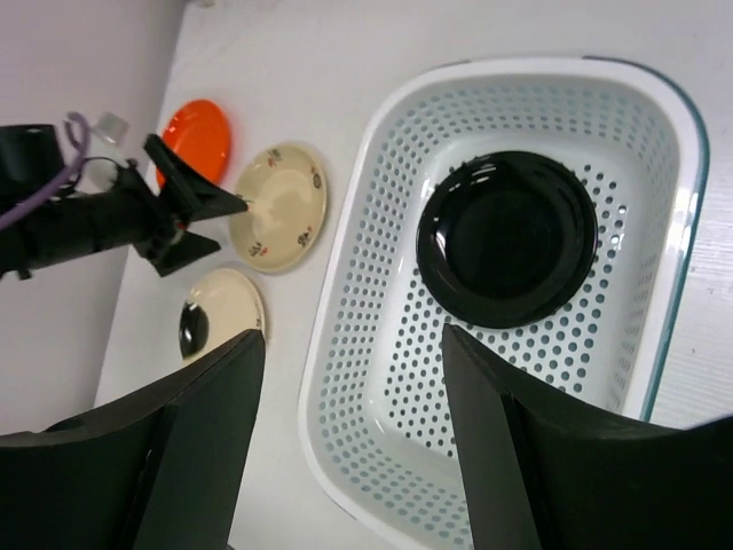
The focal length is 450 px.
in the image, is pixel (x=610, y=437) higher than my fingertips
No.

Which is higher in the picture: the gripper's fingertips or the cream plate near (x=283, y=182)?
The cream plate near (x=283, y=182).

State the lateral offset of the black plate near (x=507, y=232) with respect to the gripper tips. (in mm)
123 mm right.

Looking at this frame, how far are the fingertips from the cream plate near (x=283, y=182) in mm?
Around 428 mm.

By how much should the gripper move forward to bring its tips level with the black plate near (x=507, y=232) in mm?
Around 191 mm.

